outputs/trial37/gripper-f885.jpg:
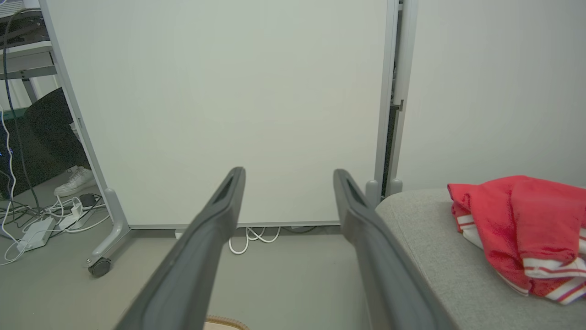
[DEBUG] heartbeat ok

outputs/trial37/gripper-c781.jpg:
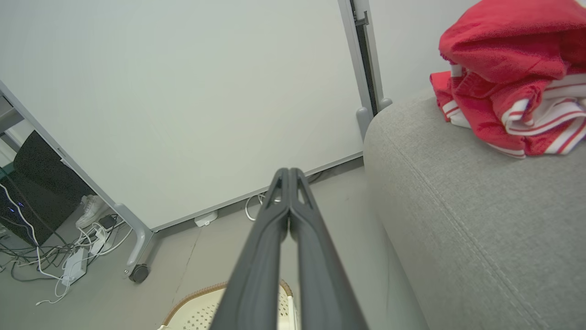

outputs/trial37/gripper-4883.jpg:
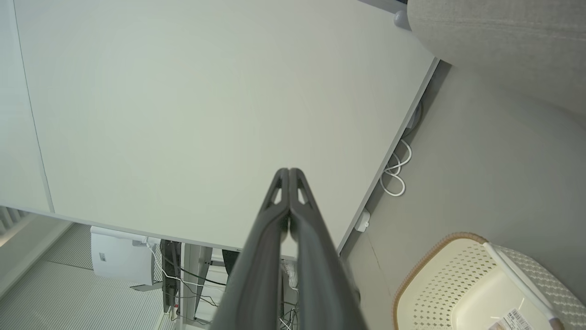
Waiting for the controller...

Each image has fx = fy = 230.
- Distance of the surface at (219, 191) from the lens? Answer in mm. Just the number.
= 831
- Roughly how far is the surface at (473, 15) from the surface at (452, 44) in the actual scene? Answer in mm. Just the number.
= 71
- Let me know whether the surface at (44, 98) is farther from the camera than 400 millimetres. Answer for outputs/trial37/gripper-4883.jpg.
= yes
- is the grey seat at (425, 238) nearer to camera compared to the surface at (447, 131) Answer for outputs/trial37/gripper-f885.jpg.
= yes
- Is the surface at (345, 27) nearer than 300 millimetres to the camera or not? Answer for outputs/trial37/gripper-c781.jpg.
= no
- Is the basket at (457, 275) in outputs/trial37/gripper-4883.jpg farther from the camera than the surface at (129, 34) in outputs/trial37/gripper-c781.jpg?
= no
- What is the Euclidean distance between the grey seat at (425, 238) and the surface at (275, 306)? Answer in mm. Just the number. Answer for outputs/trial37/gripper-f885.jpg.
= 473
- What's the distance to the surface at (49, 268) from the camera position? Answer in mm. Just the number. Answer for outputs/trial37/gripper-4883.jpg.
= 1685
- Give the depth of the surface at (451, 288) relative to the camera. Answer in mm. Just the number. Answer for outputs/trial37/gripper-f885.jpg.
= 263
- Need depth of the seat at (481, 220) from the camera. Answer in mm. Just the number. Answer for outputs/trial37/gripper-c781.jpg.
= 207
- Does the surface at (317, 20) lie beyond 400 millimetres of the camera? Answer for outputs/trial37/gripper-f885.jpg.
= yes
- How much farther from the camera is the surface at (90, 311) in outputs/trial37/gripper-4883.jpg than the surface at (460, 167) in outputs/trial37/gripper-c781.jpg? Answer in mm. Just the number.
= 1296
